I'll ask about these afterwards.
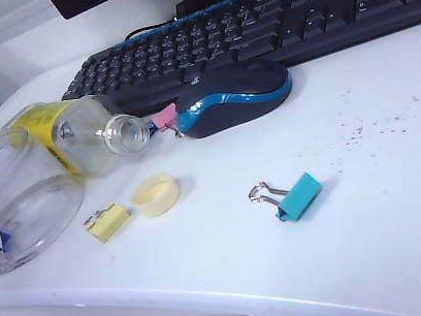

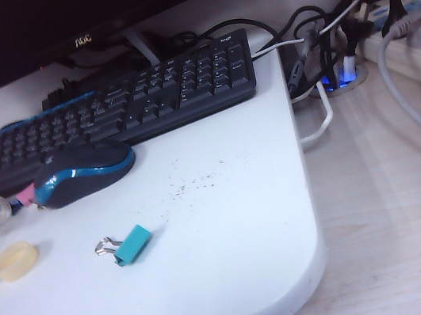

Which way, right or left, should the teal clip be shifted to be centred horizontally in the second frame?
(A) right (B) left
A
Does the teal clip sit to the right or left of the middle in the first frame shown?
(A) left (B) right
B
